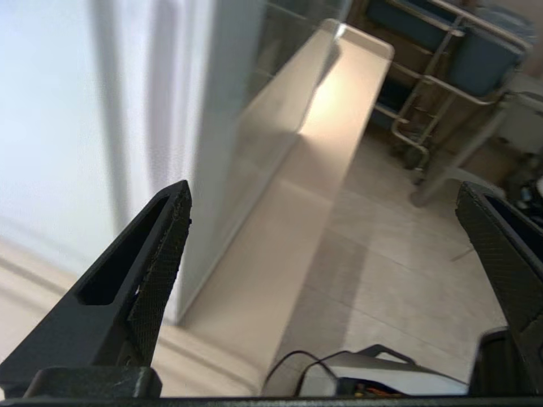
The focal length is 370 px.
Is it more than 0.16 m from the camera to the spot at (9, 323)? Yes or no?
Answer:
Yes.
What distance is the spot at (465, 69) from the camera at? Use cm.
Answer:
164.8 cm.
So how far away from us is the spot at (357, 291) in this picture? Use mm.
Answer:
1525 mm.
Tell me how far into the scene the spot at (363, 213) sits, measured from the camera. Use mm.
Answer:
1825 mm.
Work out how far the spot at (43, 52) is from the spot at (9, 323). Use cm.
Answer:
27.0 cm.
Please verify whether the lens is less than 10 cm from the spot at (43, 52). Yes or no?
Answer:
No.
